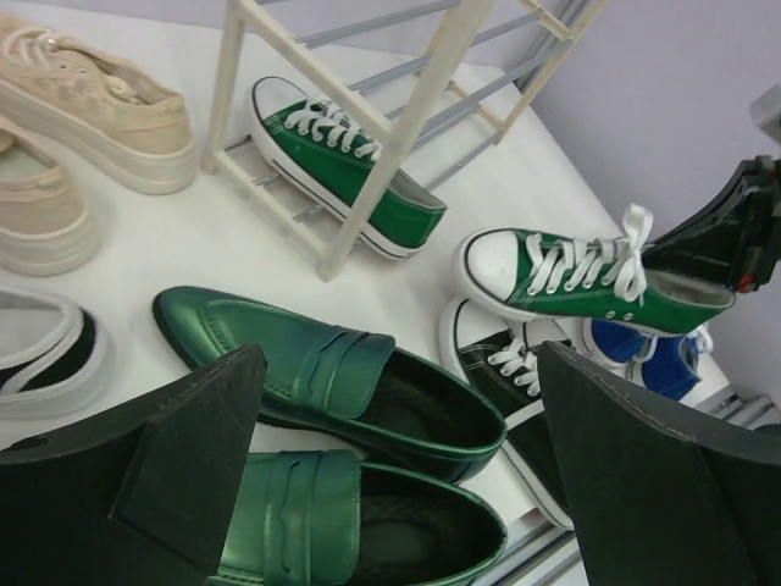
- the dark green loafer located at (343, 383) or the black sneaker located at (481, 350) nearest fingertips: the dark green loafer
